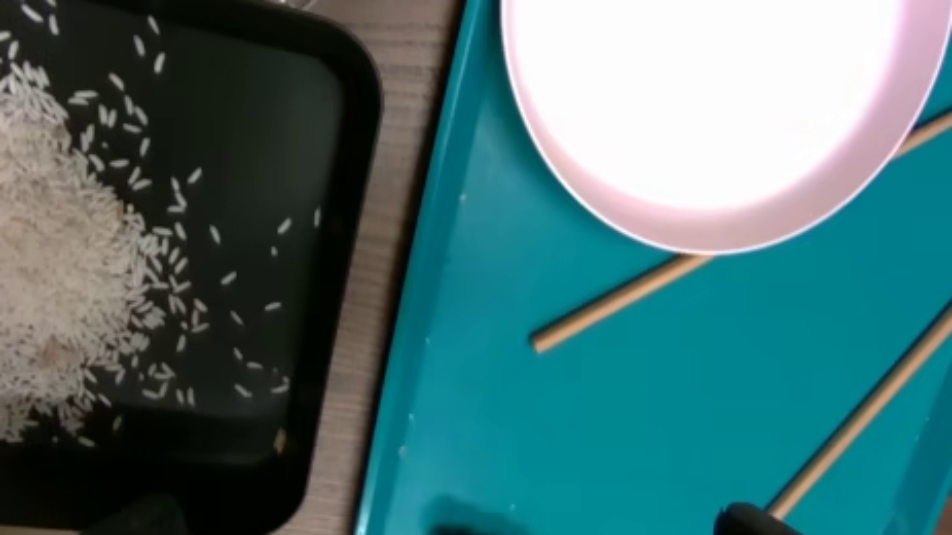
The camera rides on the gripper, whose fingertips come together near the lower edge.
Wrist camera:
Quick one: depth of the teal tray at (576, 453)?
about 0.310 meters
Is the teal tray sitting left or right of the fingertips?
right
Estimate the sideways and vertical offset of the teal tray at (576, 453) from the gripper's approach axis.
right: 0.058 meters; down: 0.132 meters
